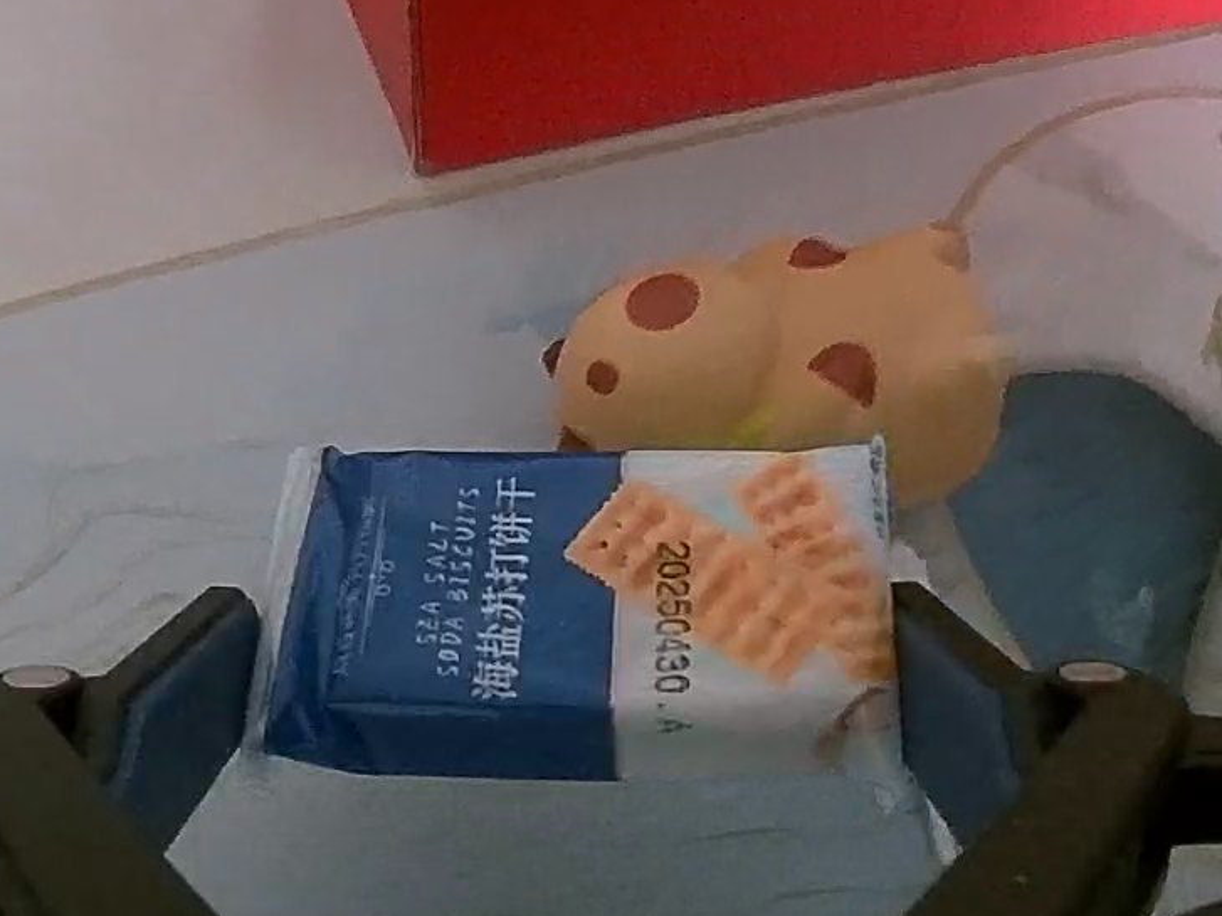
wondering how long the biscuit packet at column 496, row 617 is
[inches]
My estimate is 2.7 inches.
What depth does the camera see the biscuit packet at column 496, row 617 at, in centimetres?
I'd say 13.8 centimetres.
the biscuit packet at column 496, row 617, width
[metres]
I'd estimate 0.039 metres.
